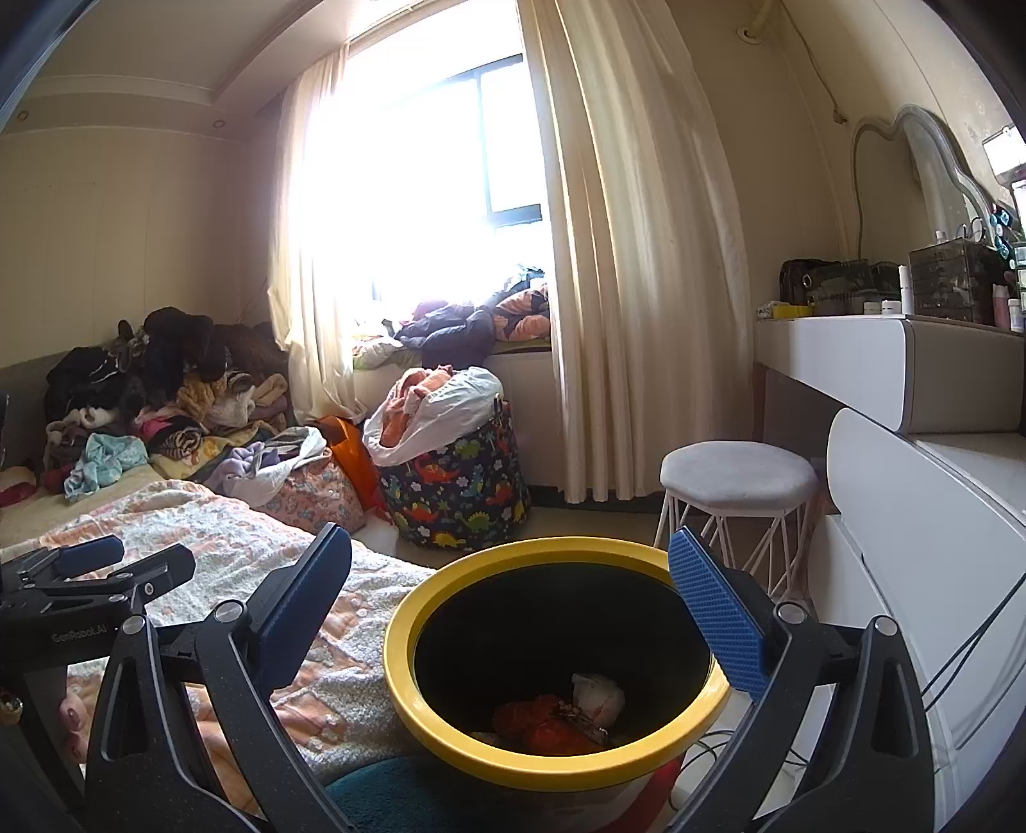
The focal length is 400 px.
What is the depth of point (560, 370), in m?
1.29
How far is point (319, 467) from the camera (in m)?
1.47
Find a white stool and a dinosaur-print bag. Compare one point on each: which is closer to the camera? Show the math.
White stool: pixel (721, 478), depth ≈ 68.2 cm
Dinosaur-print bag: pixel (461, 496), depth ≈ 124.6 cm
Comparison: 68.2 < 124.6
Closer to the camera: white stool
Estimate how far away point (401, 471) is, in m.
1.27
